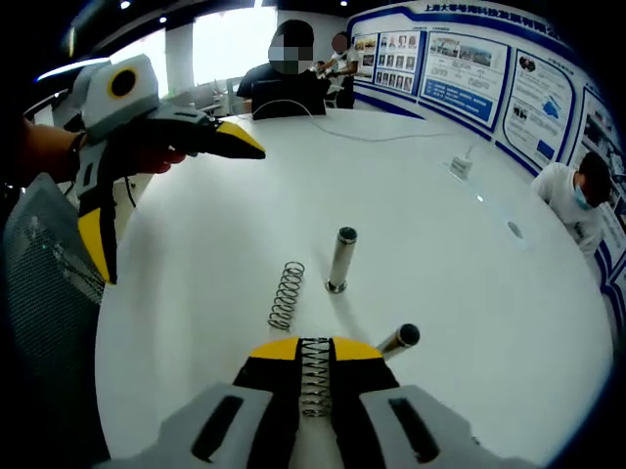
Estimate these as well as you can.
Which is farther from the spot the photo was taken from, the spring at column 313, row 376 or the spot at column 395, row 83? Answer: The spot at column 395, row 83 is more distant.
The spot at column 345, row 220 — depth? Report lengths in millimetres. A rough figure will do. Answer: 217 mm or so.
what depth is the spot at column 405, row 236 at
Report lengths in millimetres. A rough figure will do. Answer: It's roughly 205 mm from the lens.
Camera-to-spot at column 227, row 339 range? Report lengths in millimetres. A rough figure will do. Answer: It's roughly 124 mm from the lens.
